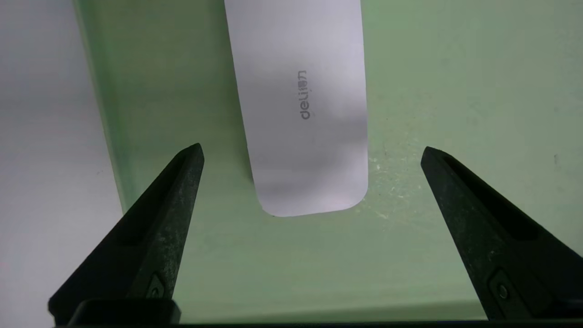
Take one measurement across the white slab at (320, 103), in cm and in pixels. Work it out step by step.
True span ~ 6.0 cm
Opposite edges: (241, 109), (366, 100)
Apparent span = sqrt((366 - 241)**2 + (109 - 100)**2) = 125 px
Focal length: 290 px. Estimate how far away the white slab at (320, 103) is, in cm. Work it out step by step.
Distance = focal length * true span / apparent span = 290 * 6.0 / 125 = 13.9 cm
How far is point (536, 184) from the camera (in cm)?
19.1
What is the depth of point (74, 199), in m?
0.18
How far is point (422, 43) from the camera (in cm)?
16.3
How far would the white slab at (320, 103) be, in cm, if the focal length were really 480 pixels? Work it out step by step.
Distance = focal length * true span / apparent span = 480 * 6.0 / 125 = 23.0 cm
